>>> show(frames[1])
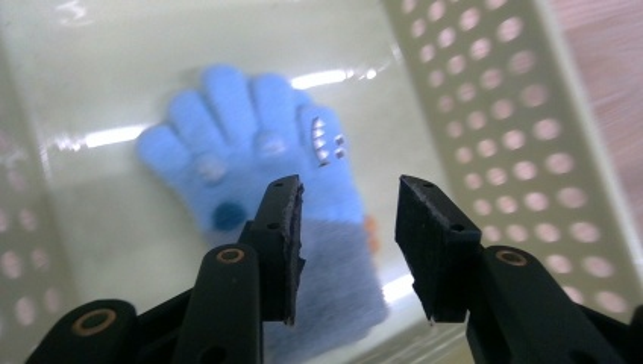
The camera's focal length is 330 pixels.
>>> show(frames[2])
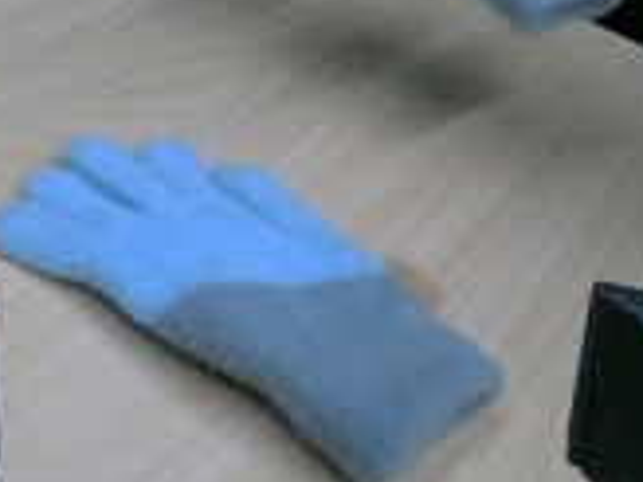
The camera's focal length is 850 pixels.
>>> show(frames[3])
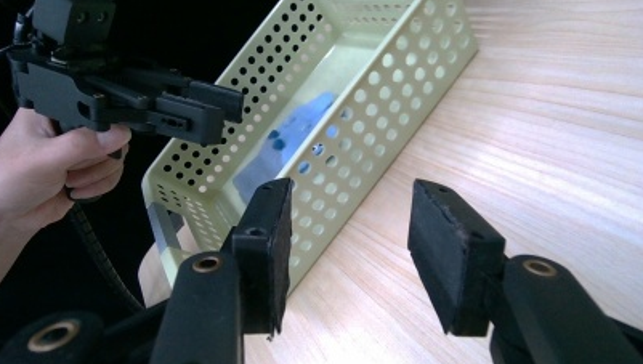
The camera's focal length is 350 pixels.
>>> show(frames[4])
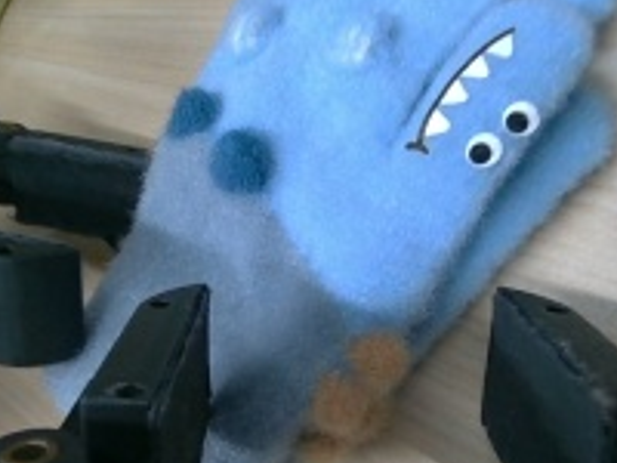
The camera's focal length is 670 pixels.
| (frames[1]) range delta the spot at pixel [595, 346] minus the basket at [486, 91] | -0.110m. |
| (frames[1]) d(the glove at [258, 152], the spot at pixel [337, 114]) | 0.059m. |
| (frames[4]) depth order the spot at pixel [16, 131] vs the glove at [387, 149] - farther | The spot at pixel [16, 131]. |
